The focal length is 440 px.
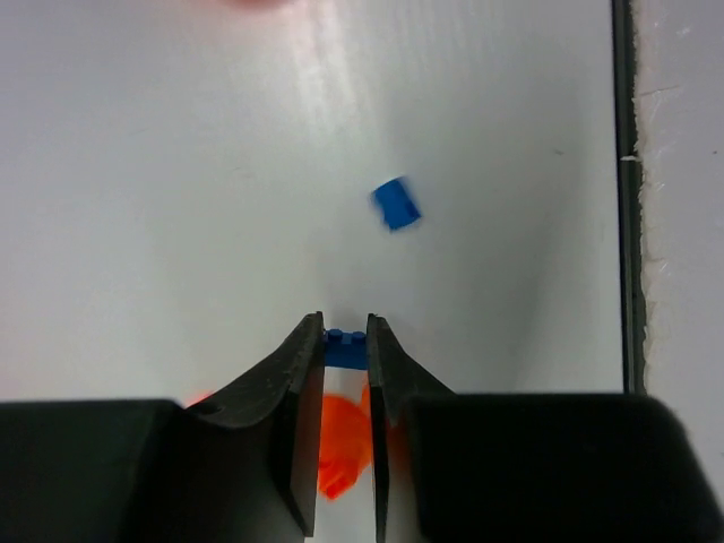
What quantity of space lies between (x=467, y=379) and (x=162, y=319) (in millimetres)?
127

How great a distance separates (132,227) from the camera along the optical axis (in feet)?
0.55

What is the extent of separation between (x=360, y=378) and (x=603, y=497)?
15.7 centimetres

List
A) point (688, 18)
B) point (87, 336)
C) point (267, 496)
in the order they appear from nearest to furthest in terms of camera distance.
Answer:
point (267, 496), point (688, 18), point (87, 336)

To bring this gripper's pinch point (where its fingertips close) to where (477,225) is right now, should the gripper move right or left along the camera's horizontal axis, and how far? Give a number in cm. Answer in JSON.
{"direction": "right", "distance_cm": 4.7}

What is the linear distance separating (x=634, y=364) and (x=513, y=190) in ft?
0.28

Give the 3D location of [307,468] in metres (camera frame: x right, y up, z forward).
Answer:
(-0.014, -0.045, 0.101)

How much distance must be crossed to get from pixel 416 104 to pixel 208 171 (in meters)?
0.08

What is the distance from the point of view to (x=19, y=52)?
0.492ft

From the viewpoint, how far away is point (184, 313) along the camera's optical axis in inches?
7.04

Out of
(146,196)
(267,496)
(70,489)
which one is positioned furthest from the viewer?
(146,196)

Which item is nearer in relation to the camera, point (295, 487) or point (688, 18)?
point (295, 487)

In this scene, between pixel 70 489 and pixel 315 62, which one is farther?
pixel 315 62

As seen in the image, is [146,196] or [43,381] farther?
[43,381]

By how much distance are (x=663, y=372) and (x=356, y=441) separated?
123 millimetres

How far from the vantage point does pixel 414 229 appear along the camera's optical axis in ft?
0.53

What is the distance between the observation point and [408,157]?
0.502 feet

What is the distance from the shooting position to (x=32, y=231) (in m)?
0.17

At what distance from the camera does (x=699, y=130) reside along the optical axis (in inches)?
5.41

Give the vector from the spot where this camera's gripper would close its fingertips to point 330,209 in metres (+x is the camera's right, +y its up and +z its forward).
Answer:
(-0.006, 0.041, 0.012)

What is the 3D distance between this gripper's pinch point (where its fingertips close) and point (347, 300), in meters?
0.02

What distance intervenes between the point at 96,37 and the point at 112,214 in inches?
2.37

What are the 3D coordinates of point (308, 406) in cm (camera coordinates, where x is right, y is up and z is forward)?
(-1.3, -3.1, 10.3)

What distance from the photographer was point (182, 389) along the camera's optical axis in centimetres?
19.1

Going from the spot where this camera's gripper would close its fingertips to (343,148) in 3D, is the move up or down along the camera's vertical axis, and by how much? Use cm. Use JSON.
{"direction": "up", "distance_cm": 6.1}

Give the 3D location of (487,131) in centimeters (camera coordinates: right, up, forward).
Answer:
(4.1, 4.7, 14.9)

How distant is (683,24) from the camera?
12.9 centimetres
